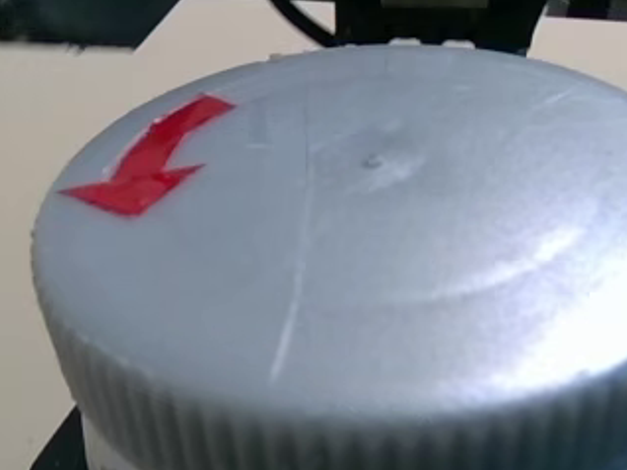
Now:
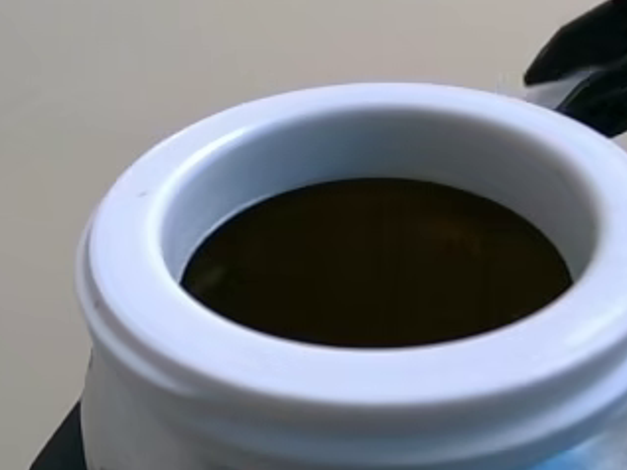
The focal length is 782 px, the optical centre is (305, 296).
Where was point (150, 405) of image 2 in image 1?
on the gripper
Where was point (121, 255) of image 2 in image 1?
moved
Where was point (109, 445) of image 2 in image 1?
on the gripper
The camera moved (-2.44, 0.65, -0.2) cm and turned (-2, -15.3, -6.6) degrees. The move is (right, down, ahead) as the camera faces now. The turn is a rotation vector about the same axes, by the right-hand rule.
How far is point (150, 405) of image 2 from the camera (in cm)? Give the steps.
Match in image 1: it moves with the camera, so can't triangulate
Depth ≈ 6.5 cm
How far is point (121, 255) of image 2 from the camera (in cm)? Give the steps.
Match in image 1: it moved, so can't triangulate
Depth ≈ 7.2 cm
